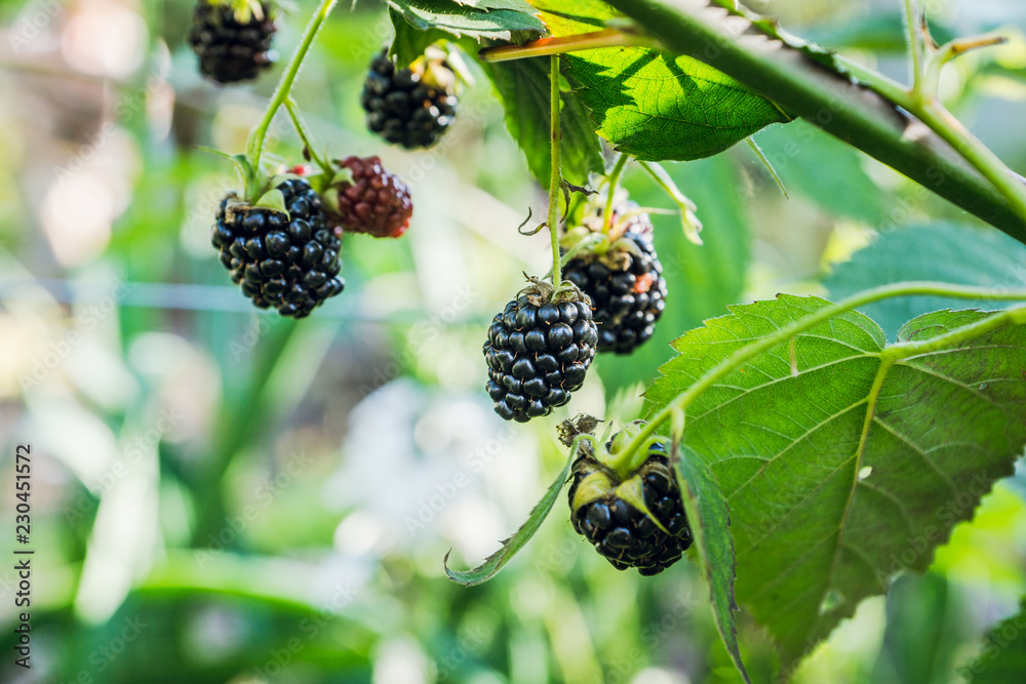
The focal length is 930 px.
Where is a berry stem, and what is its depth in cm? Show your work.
Location: (554, 173)
Edges: (554, 54), (556, 290)
Apparent size = √((556 − 554)² + (290 − 54)²) = 236 px
Real size ≈ 3.8 cm
Distance from the camera = focal length × real size ÷ apparent size = 930 × 3.8 ÷ 236 = 15.0 cm
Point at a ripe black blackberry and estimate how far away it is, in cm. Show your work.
Location: (623, 283)
Edges: (622, 353), (625, 205)
Apparent size = √((625 − 622)² + (353 − 205)²) = 148 px
Real size ≈ 3.1 cm
Distance from the camera = focal length × real size ÷ apparent size = 930 × 3.1 ÷ 148 = 19.5 cm
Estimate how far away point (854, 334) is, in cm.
15.9
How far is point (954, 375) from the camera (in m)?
0.161
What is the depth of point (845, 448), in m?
0.168
